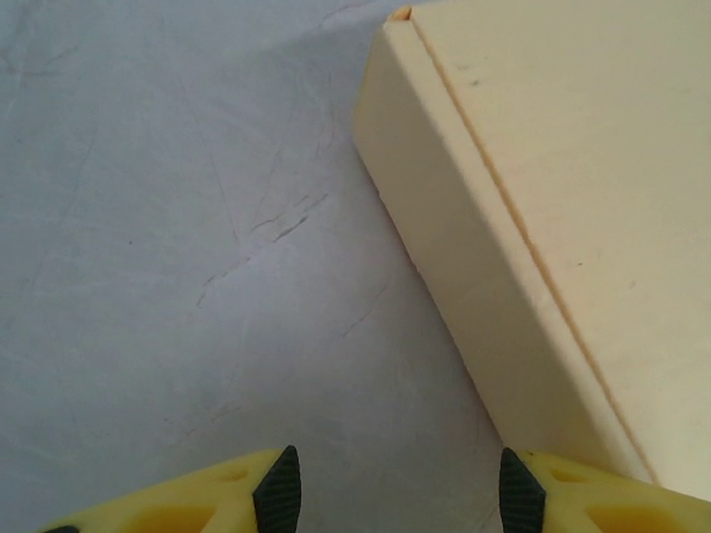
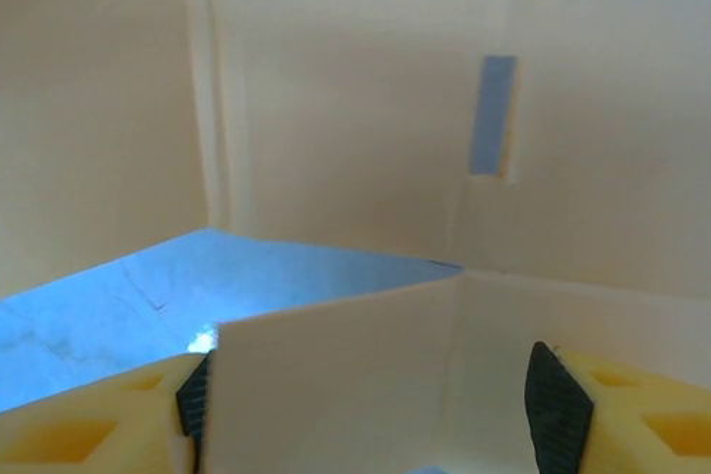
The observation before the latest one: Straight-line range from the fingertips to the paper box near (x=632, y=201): 0.067 m.
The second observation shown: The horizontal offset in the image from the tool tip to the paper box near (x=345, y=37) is 0.005 m to the left.
